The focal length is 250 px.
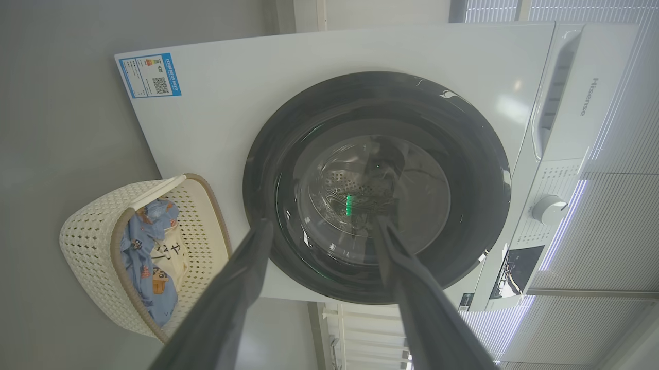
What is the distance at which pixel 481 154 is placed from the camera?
38.1 centimetres

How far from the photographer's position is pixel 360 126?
415 mm

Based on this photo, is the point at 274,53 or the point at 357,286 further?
the point at 357,286

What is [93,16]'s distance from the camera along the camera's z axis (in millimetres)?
395

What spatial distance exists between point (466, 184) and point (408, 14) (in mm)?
1005

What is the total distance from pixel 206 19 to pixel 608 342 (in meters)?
3.184

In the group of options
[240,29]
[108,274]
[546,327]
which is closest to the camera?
[108,274]

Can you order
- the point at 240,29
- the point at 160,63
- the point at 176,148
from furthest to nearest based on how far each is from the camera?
the point at 240,29
the point at 176,148
the point at 160,63

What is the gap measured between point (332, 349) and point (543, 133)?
215.1 cm

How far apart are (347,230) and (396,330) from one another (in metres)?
1.658

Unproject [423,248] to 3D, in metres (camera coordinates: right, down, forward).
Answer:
(0.187, 0.103, 0.511)

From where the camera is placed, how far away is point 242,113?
0.431 meters

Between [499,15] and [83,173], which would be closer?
[83,173]

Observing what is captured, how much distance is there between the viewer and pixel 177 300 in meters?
0.499

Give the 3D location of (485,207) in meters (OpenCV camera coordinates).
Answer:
(0.262, 0.016, 0.424)

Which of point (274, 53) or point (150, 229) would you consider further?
point (150, 229)

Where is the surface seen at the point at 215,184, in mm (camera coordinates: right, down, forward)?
(-233, -28, 512)

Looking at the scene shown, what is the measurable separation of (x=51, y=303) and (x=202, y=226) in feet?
0.853

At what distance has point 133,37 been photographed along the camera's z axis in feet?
1.545

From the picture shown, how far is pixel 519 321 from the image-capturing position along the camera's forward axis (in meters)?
1.863

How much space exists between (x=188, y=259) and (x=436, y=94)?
0.608 meters

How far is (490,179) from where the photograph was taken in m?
0.397

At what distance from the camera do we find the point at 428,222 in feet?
1.640
